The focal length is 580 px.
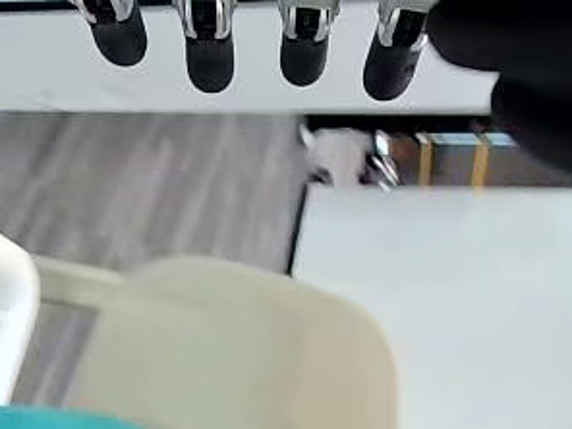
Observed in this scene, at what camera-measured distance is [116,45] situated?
174mm

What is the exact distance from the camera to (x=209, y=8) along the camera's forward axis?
151 millimetres

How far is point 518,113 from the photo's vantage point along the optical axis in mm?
71

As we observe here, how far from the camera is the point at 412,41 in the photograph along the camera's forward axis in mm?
152

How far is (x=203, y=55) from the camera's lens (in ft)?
0.561
